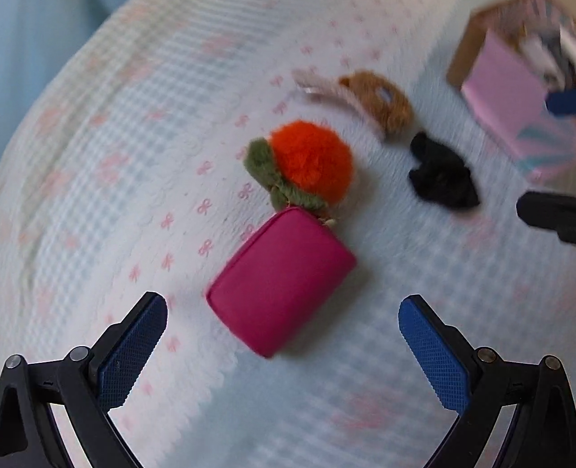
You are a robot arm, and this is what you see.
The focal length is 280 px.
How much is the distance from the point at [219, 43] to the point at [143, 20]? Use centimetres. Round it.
It's about 16 cm.

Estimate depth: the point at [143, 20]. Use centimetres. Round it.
Somewhere near 27 cm.

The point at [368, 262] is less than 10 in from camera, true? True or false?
True

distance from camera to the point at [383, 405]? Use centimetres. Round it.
It's roughly 18 cm from the lens.

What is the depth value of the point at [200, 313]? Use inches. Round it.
8 in, roughly.

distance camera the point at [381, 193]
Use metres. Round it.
About 0.21 m from the camera.

